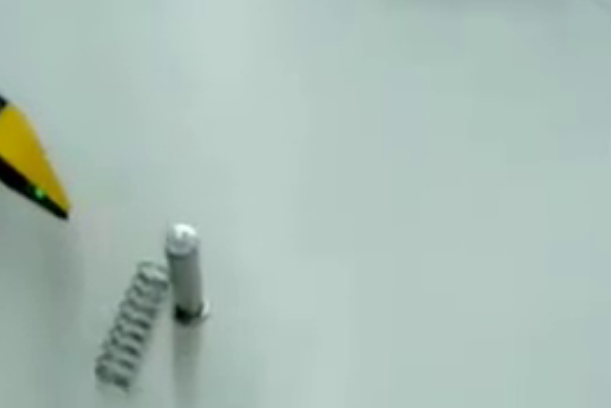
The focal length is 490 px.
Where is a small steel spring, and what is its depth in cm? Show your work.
Pixel: (142, 304)
Endpoints: (110, 384), (155, 264)
Span in the image = √((155 - 110)² + (384 - 264)²) = 128 px
Actual span ≈ 5.5 cm
Distance = focal length × actual span / span in the image = 490 × 5.5 / 128 = 21.1 cm
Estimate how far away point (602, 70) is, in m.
0.335
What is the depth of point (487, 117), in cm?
28.2
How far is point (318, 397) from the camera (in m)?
0.193
